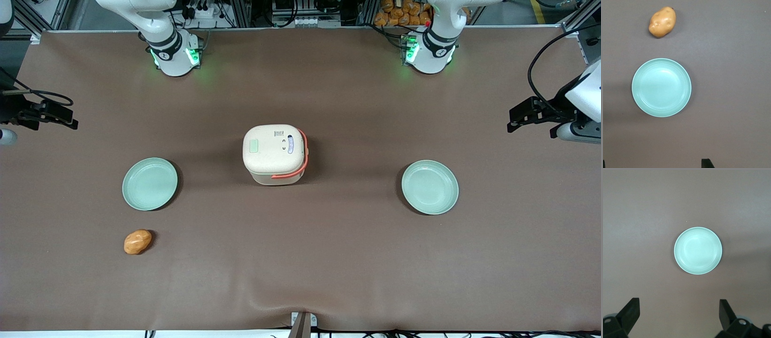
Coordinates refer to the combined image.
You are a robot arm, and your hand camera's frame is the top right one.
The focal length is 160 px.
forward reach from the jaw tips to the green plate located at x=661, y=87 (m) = 0.412
